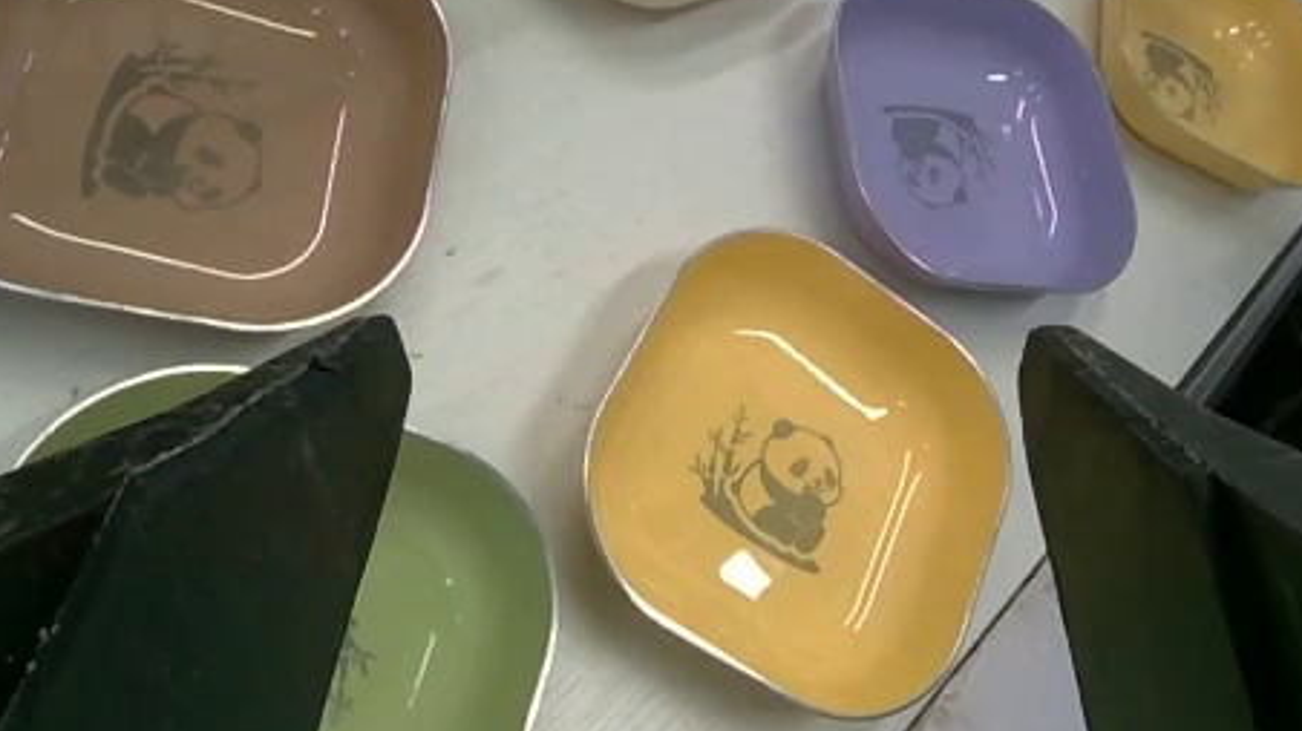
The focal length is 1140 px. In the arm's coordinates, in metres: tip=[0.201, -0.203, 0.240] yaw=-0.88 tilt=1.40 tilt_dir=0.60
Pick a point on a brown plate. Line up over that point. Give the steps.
Brown plate: pixel (165, 87)
Spot straight below the gripper: (377, 605)
Offset right in the image ≈ -0.090 m
Offset up in the image ≈ 0.147 m
Image right, in the arm's axes = (cos(yaw), sin(yaw)) = (cos(-0.88), sin(-0.88)) = (0.637, -0.771)
Image up, in the arm's axes = (-sin(yaw), cos(yaw)) = (0.771, 0.637)
Move = offset right * image right + offset up * image up = -0.090 * (0.637, -0.771) + 0.147 * (0.771, 0.637) = (0.056, 0.163) m
Goal = tip + move = (0.201, -0.203) + (0.056, 0.163) = (0.257, -0.040) m
Distance to move = sqrt(0.056^2 + 0.163^2) = 0.172 m
Already lined up (within 0.02 m)? 0.172 >= 0.02, so no
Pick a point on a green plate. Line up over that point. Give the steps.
Green plate: pixel (433, 697)
Spot straight below the gripper: (377, 605)
Offset right in the image ≈ 0.019 m
Offset up in the image ≈ -0.024 m
Image right, in the arm's axes = (cos(yaw), sin(yaw)) = (cos(-0.88), sin(-0.88)) = (0.637, -0.771)
Image up, in the arm's axes = (-sin(yaw), cos(yaw)) = (0.771, 0.637)
Move = offset right * image right + offset up * image up = 0.019 * (0.637, -0.771) + (-0.024) * (0.771, 0.637) = (-0.006, -0.030) m
Goal = tip + move = (0.201, -0.203) + (-0.006, -0.030) = (0.195, -0.233) m
Distance to move = sqrt((-0.006)^2 + (-0.030)^2) = 0.031 m
Already lined up (within 0.02 m)? 0.031 >= 0.02, so no
